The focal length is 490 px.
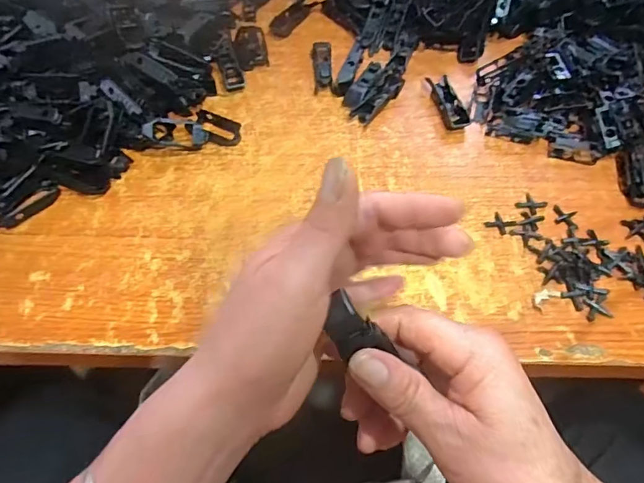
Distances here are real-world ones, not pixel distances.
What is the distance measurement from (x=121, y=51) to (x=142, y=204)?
133 mm

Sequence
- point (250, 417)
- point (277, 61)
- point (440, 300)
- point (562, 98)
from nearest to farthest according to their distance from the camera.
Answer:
point (250, 417), point (440, 300), point (562, 98), point (277, 61)

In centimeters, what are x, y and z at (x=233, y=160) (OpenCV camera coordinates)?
(-7.5, -6.9, 41.2)

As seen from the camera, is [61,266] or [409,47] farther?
[409,47]

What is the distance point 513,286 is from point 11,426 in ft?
1.421

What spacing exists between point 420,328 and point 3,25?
44.2cm

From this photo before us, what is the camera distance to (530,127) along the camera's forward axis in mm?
424

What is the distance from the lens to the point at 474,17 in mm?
480

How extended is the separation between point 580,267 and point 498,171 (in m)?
0.102

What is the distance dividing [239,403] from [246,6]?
1.497 feet

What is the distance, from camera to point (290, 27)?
1.678ft

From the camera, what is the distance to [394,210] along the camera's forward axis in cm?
24.1

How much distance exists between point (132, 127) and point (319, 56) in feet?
0.631

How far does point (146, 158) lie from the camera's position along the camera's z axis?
0.408 metres

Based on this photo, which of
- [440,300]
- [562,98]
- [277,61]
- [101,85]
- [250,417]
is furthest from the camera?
[277,61]

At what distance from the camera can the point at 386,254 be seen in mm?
278

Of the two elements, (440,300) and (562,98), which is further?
(562,98)

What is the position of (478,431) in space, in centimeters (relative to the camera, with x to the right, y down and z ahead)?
(6.8, 8.3, 21.3)

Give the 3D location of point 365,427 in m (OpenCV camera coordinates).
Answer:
(0.023, 0.100, 0.262)

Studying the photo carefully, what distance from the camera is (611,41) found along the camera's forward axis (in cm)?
47.2

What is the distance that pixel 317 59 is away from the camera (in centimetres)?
47.8

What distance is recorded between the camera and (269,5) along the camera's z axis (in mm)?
536

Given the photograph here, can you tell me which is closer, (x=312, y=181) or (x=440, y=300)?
(x=440, y=300)
